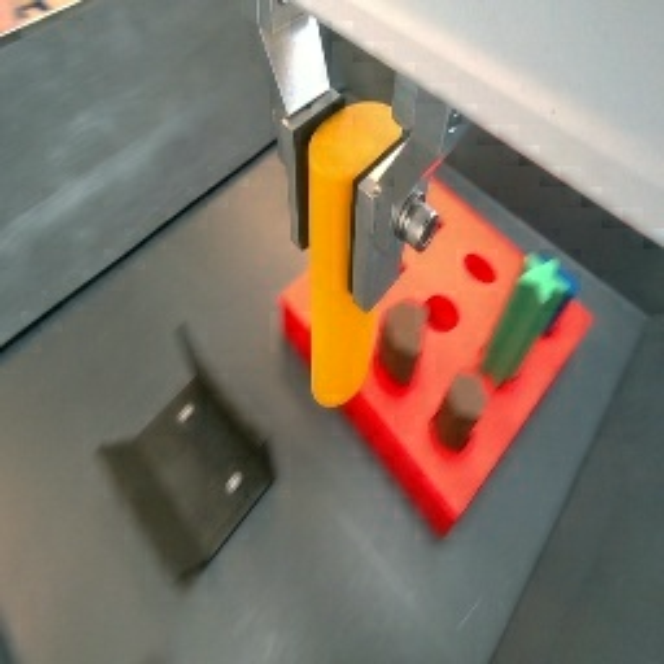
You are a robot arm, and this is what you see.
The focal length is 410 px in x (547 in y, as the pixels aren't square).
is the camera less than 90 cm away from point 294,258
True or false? True.
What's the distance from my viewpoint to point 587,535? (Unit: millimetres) 344 mm.
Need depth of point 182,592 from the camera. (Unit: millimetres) 344 mm.
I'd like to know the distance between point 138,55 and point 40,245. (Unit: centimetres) 21.2 cm.
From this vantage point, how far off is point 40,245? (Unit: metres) 0.454 m.
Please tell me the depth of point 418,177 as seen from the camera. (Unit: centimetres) 10.7 cm.
